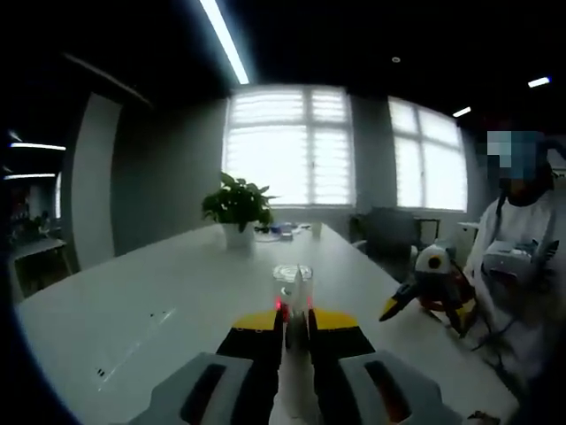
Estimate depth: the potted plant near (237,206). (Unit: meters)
~0.84 m
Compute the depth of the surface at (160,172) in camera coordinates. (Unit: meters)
~2.16 m
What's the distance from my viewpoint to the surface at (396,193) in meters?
~2.31 m
